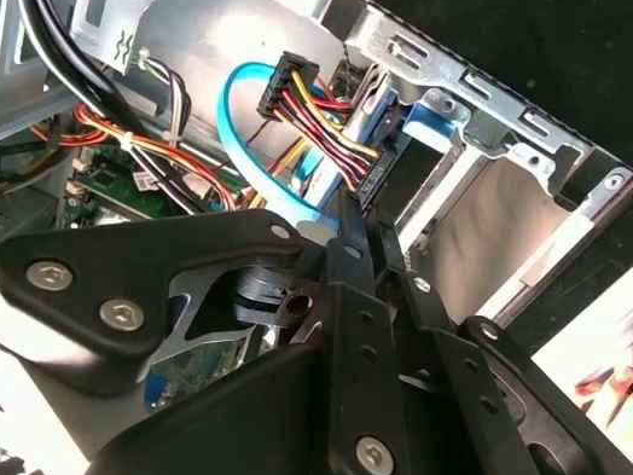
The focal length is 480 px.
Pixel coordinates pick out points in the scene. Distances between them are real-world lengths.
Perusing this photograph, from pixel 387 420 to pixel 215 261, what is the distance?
4.6 cm

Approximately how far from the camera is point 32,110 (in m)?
0.256

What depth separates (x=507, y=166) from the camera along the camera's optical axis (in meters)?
0.278

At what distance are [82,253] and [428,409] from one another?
6.8 centimetres

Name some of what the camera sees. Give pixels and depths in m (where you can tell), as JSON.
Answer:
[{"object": "disk", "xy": [433, 117], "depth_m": 0.158}, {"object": "light-blue cable", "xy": [225, 120]}]

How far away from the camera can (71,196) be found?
14.17 inches

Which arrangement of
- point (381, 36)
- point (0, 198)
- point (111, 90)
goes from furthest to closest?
point (0, 198)
point (111, 90)
point (381, 36)

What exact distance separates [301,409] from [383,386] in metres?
0.014

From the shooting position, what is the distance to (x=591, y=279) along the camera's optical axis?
0.534ft

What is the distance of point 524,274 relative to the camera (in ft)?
0.570

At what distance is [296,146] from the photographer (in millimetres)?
270

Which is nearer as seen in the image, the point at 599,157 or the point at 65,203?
the point at 599,157

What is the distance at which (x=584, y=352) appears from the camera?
0.394 m

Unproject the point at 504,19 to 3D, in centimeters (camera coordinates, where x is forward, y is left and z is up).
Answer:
(12.8, -5.0, 5.8)

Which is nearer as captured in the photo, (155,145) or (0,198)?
(155,145)

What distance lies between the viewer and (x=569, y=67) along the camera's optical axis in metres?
0.132

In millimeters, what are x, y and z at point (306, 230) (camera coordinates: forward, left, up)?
(131, 3, 2)

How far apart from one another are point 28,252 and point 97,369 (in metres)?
0.023
